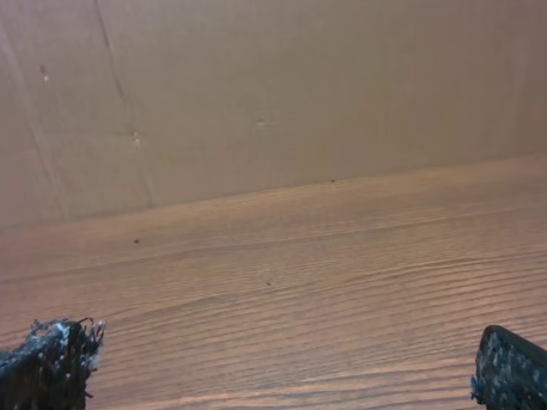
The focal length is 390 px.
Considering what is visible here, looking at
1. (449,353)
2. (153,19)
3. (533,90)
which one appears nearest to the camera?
(449,353)

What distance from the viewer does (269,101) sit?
0.585 m

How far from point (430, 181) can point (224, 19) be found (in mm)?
383

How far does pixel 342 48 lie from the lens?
55.7cm

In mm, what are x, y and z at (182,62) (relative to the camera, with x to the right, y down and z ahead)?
(-130, -205, 559)

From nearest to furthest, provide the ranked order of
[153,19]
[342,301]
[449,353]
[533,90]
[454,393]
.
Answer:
[454,393], [449,353], [342,301], [153,19], [533,90]

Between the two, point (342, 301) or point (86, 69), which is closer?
point (342, 301)

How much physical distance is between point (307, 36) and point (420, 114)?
0.704 feet

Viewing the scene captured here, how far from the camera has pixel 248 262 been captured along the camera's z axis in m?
0.463

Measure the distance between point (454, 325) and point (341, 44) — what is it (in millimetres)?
409

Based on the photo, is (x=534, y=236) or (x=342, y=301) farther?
(x=534, y=236)

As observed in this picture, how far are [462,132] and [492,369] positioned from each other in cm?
60.5

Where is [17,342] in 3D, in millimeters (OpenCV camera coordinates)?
(-253, 136, 394)

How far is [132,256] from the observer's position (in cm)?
51.4

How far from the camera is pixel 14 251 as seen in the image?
573 mm

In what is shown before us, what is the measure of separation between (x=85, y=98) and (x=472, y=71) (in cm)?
58.0

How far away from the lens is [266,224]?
53.9cm

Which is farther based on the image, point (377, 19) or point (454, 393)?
point (377, 19)

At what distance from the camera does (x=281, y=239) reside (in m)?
0.497

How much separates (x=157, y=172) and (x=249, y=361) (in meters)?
0.386

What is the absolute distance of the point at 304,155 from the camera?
0.622 meters

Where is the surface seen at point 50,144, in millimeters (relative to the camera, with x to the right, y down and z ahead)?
(-338, -93, 602)

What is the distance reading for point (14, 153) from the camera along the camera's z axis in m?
0.606
